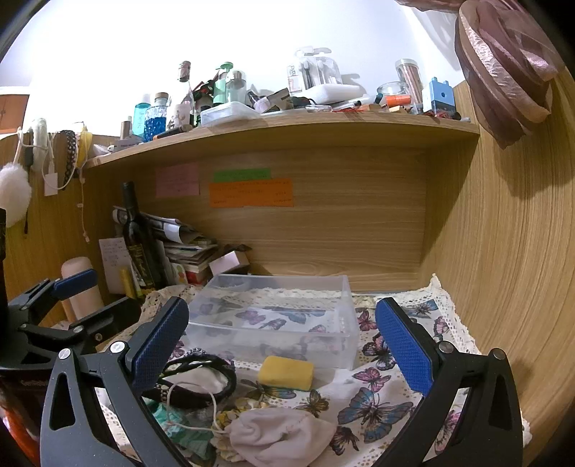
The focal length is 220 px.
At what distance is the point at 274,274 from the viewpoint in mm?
544

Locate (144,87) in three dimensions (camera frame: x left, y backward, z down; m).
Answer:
(0.457, -0.502, -0.504)

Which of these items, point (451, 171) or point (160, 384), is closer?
point (160, 384)

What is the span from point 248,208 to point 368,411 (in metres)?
0.464

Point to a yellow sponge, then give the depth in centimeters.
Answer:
(286, 372), 23.8 centimeters

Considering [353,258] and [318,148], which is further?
[353,258]

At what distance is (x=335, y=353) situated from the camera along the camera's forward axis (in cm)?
25.9

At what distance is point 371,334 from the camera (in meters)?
0.324

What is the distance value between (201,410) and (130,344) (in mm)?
175

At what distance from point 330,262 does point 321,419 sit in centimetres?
36.4

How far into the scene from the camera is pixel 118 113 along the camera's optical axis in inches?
21.18

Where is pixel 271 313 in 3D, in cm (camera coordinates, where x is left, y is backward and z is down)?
(2.0, -41.9, 14.6)

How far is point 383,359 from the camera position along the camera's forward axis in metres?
0.273

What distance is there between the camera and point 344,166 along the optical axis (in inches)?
17.76

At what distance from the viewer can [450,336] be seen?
0.874ft

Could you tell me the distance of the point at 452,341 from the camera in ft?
0.838

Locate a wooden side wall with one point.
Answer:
[502,269]

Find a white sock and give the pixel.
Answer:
(280, 434)

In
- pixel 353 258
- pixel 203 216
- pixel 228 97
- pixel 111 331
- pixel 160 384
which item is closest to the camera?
pixel 111 331

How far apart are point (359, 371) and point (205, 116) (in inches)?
16.03
